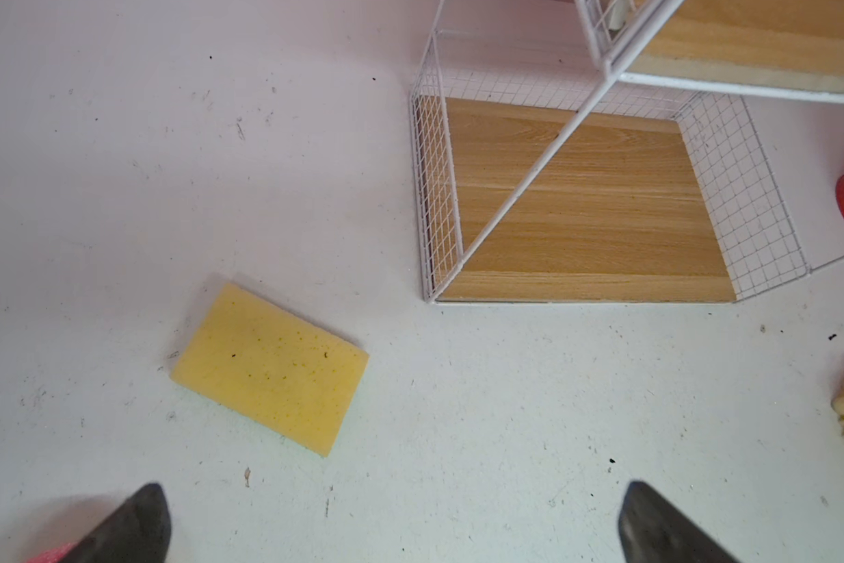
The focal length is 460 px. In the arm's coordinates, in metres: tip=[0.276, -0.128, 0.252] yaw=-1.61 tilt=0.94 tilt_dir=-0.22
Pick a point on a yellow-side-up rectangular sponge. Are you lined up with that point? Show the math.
Yellow-side-up rectangular sponge: at (267, 365)
Going straight down, the gripper lands at: (308, 497)
Gap right in the picture ≈ -0.034 m
Gap up in the picture ≈ 0.076 m
Picture right, in the arm's axes = (cos(yaw), sin(yaw)) = (cos(-1.61), sin(-1.61)) = (-0.039, -0.999)
Picture up, in the arm's axes = (-sin(yaw), cos(yaw)) = (0.999, -0.039)
Move = gap right · picture right + gap up · picture up = -0.034 · (-0.039, -0.999) + 0.076 · (0.999, -0.039) = (0.077, 0.031) m
Goal = tip + move = (0.276, -0.128) + (0.077, 0.031) = (0.353, -0.097) m
Length of the move = √(0.077² + 0.031²) = 0.083 m
Lined up (within 0.02 m)? 0.083 ≥ 0.02, so no
